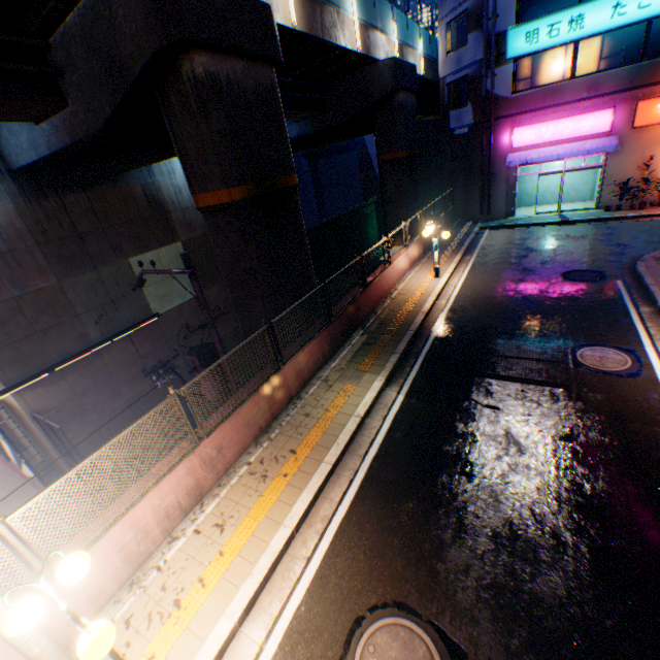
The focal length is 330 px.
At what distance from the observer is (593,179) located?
21.0m

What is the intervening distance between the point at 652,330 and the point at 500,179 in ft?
50.2

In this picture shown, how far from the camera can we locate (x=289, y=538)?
538 centimetres

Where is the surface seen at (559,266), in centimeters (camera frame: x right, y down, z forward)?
(944, -261, 1357)

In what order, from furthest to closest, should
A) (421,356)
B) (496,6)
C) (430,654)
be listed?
(496,6) > (421,356) > (430,654)

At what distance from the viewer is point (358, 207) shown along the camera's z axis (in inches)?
1543

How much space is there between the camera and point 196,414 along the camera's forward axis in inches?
233

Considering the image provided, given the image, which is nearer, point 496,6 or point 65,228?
point 65,228

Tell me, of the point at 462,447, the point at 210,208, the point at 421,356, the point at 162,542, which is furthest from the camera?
the point at 421,356

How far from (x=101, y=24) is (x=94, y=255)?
950cm

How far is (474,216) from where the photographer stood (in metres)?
22.2

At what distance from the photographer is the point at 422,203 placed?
1955 inches

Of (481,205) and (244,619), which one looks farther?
(481,205)

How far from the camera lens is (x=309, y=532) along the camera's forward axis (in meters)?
5.55

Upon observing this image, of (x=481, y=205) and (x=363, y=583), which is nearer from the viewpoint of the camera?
(x=363, y=583)

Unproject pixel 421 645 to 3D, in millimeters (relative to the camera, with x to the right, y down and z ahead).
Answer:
(1121, 3871, 4055)

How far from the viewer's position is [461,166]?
2211cm

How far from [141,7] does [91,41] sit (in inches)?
75.6

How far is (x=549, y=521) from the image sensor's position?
5039 mm

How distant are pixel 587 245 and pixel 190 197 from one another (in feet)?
65.1

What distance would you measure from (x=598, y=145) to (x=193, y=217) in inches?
872

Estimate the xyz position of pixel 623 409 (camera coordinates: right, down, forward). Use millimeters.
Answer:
(5890, 1604, 6625)

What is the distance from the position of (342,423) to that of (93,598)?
489 centimetres
